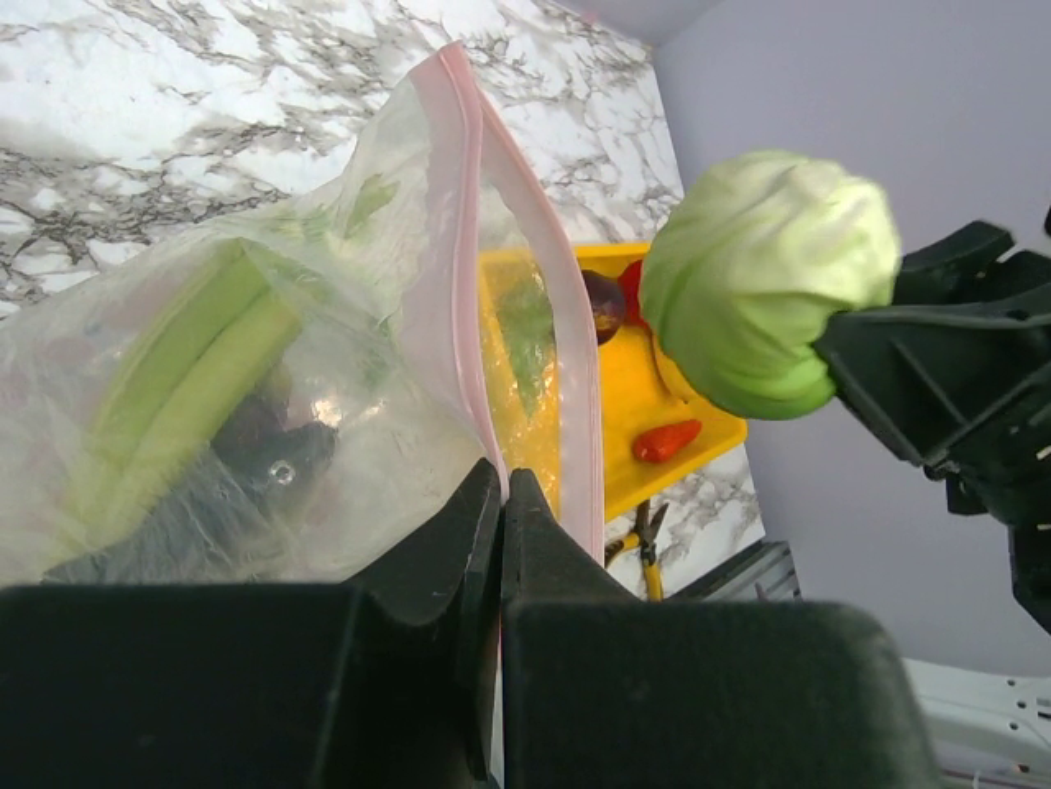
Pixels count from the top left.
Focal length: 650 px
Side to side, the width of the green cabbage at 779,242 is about 6.7 centimeters.
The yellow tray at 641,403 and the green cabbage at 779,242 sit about 52.5 centimeters from each other.
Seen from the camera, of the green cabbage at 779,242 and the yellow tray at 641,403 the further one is the yellow tray.
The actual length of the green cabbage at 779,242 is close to 9.4 centimeters.
